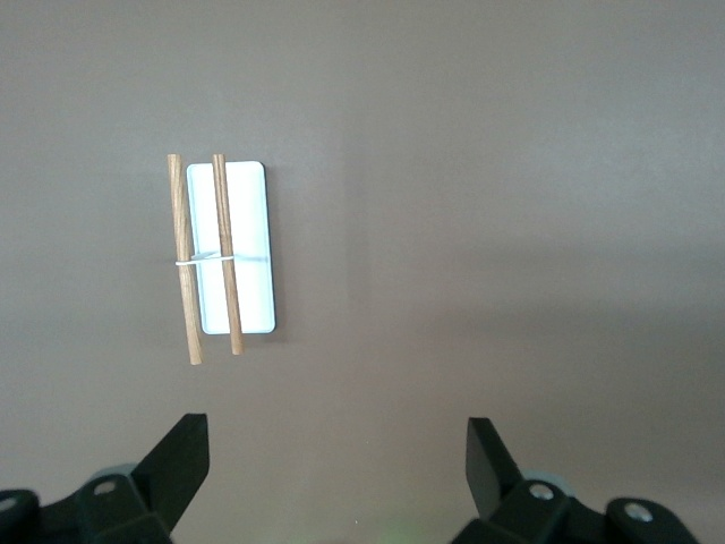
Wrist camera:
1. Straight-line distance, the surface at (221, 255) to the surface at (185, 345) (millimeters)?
203 millimeters
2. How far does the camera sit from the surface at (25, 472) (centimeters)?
68.9 centimeters
